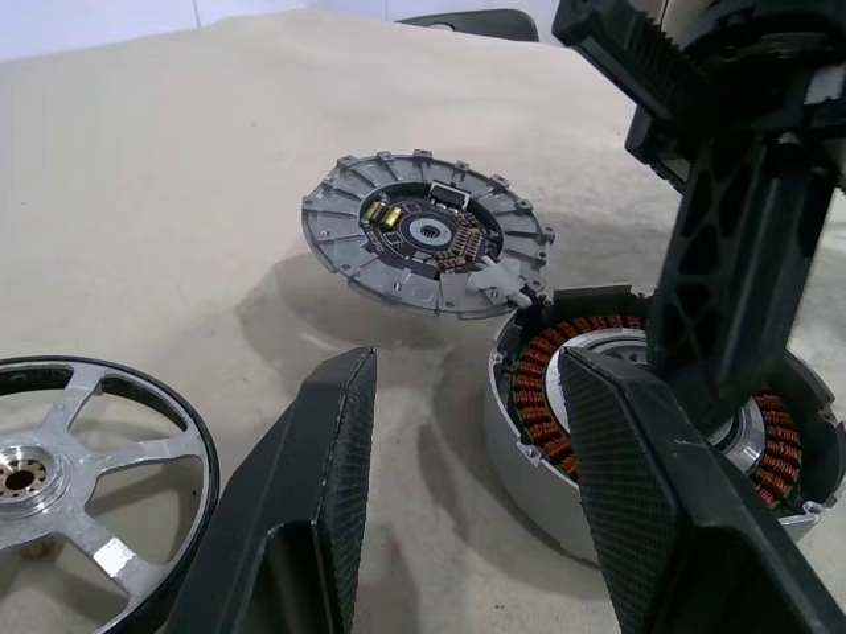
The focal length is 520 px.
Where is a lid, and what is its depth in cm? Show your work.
Location: (430, 237)
Endpoints: (309, 194), (543, 272)
Apparent size = sqrt((543 - 309)^2 + (272 - 194)^2) = 247 px
Real size ≈ 8.2 cm
Depth = focal length * real size / apparent size = 520 * 8.2 / 247 = 17.3 cm
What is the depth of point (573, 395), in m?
0.106
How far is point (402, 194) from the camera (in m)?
0.192
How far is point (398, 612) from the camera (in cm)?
12.0
